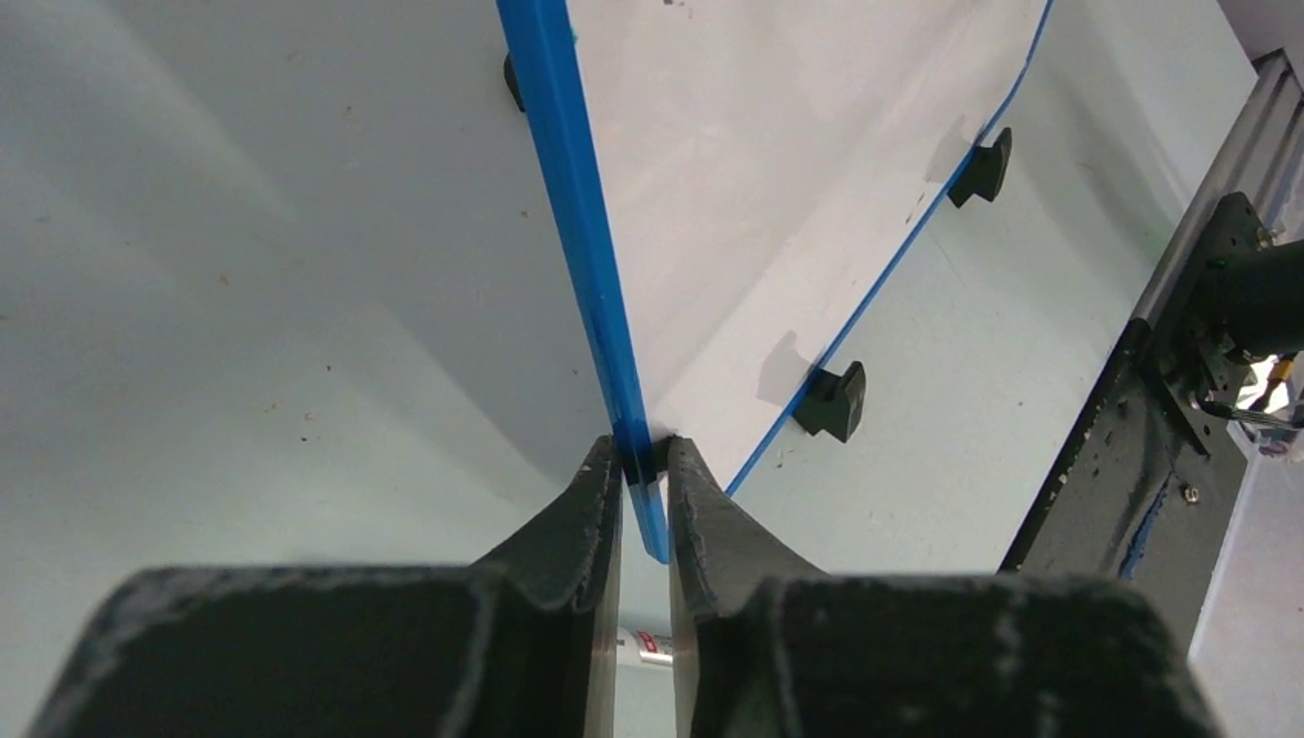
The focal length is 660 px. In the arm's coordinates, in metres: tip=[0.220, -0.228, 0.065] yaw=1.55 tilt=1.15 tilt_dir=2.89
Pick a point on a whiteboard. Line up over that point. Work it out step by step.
Whiteboard: at (785, 119)
Where the gripper would land: (562, 472)
Offset right in the image ≈ 0.010 m
Offset up in the image ≈ 0.062 m
Image right, in the arm's axes = (cos(yaw), sin(yaw)) = (cos(1.55), sin(1.55)) = (0.021, 1.000)
Image up, in the arm's axes = (-sin(yaw), cos(yaw)) = (-1.000, 0.021)
Move = offset right · image right + offset up · image up = 0.010 · (0.021, 1.000) + 0.062 · (-1.000, 0.021) = (-0.062, 0.011) m
Goal = tip + move = (0.220, -0.228) + (-0.062, 0.011) = (0.158, -0.217) m
Length of the move = √((-0.062)² + 0.011²) = 0.063 m
Lined up to begin with (within 0.02 m)? 0.063 ≥ 0.02, so no
